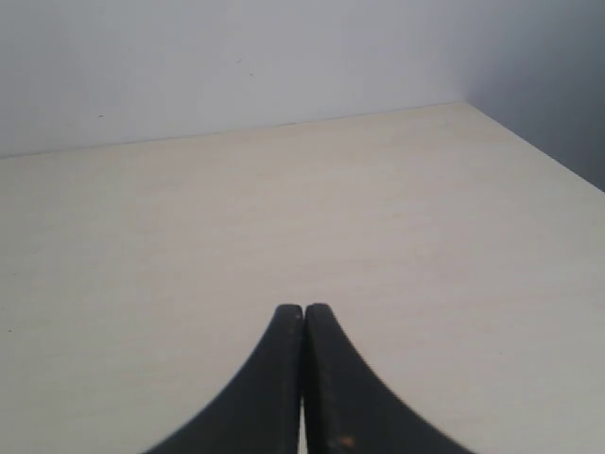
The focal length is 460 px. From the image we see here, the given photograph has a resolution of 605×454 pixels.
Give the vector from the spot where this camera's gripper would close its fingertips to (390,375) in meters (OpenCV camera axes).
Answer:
(0.060, 0.080, 0.200)

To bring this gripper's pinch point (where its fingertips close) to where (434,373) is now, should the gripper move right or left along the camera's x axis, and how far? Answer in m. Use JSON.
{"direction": "right", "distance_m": 0.089}

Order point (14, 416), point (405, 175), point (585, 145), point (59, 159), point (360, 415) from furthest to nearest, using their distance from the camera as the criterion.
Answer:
1. point (585, 145)
2. point (59, 159)
3. point (405, 175)
4. point (14, 416)
5. point (360, 415)

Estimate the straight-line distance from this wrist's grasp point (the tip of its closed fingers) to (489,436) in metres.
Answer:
0.221

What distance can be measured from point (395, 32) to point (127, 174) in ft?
1.333

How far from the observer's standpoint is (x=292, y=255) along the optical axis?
1.424 ft

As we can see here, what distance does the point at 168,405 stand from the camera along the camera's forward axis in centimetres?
31.0

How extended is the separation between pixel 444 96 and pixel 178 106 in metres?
0.399

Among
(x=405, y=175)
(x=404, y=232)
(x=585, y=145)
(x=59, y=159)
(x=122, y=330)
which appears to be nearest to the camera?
(x=122, y=330)

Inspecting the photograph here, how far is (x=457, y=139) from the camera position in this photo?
627 mm

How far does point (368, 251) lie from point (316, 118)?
12.68 inches

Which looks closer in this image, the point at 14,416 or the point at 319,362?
the point at 319,362

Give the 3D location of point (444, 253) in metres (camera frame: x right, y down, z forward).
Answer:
(0.131, 0.041, 0.426)

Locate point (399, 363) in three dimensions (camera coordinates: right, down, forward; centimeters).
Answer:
(6.8, 10.9, 32.7)

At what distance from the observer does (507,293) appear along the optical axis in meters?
0.378

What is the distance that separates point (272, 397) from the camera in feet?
0.249

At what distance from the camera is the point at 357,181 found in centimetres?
54.7

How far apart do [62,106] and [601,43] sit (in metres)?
0.784

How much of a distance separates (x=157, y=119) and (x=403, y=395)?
0.506 metres

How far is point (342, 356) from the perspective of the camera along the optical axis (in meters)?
0.090

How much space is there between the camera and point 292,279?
16.00 inches

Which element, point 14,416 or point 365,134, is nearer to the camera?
point 14,416

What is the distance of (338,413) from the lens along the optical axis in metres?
0.071

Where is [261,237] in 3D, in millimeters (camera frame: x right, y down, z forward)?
(-40, 30, 461)

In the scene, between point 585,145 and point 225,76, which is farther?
point 585,145

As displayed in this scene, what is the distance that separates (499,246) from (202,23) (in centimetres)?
44.1

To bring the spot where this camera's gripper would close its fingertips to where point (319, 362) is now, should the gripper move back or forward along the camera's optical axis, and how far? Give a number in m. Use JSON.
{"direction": "back", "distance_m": 0.032}
